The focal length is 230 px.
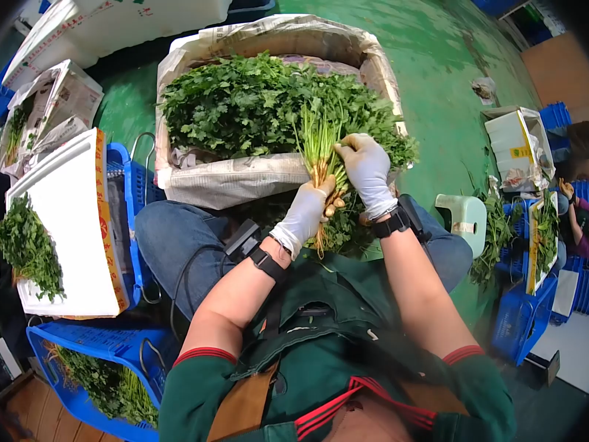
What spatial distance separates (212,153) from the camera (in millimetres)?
473

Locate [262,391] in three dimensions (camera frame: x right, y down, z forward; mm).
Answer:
(-26, 144, 151)

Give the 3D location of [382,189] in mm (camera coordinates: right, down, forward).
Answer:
(134, -48, 327)

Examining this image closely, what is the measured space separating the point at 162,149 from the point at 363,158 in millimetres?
404

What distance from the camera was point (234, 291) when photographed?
1.026 ft

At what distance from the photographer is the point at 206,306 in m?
0.295

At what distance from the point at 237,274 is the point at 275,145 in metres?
0.278

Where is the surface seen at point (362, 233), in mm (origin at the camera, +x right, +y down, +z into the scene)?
(233, 41, 759)

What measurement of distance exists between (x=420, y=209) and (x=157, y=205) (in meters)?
0.653

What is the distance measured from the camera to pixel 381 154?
0.334 m

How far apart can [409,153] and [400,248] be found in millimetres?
260

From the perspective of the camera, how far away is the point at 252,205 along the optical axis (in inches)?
27.02

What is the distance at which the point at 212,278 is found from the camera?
0.348 meters

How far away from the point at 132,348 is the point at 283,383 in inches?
19.40

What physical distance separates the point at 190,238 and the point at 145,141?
69.8 cm

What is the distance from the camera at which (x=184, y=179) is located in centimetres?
42.7

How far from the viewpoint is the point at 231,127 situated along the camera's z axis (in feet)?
1.345

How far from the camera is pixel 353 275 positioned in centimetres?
50.3
